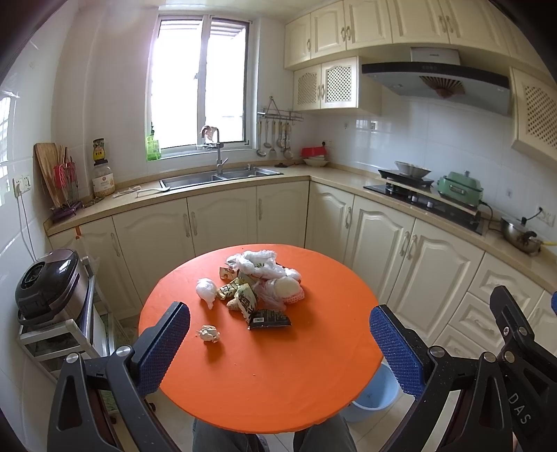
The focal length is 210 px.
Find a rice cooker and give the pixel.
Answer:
[48,286]

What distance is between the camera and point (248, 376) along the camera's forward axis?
33.9 cm

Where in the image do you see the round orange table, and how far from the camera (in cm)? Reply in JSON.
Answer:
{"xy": [264, 375], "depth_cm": 34.1}

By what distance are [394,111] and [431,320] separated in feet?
4.687

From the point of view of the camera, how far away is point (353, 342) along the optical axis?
398 mm

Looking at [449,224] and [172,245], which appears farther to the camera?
[172,245]

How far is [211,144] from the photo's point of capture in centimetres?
149.2

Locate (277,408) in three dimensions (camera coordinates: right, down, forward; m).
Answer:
(-0.004, 0.271, 0.282)

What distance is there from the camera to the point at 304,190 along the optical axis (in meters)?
1.453

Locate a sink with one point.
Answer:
(219, 177)

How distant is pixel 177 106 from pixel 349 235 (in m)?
1.568

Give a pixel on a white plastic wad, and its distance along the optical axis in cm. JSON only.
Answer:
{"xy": [205, 290], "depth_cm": 48.9}

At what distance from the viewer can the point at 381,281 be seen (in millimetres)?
1187

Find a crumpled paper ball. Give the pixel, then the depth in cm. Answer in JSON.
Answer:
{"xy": [208, 333], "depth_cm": 38.8}

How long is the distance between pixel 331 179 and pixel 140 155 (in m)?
1.344

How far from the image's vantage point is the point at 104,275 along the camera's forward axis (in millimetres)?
962

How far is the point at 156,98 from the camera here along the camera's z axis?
114.6 cm

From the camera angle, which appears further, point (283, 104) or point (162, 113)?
point (283, 104)

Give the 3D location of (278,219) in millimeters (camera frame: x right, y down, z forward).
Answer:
(-12, -162, 1440)

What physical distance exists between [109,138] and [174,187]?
2.277 feet

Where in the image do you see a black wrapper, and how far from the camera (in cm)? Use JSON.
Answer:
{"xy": [269, 318], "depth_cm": 44.4}

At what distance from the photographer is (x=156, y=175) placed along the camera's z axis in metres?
1.331

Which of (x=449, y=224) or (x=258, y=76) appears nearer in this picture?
(x=449, y=224)
